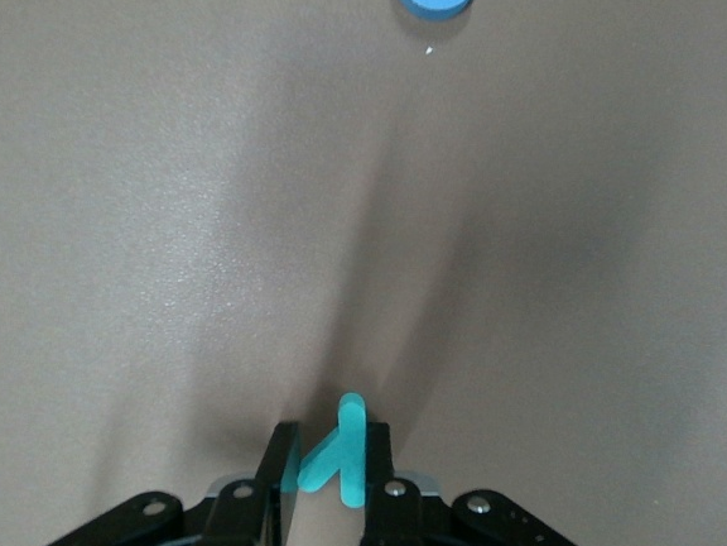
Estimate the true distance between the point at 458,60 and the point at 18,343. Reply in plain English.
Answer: My estimate is 15.8 cm.
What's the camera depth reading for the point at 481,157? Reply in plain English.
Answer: Roughly 14.9 cm.
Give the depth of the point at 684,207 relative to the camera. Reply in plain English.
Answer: Looks like 15.4 cm.
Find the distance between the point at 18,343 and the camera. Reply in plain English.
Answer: I'd say 14.7 cm.
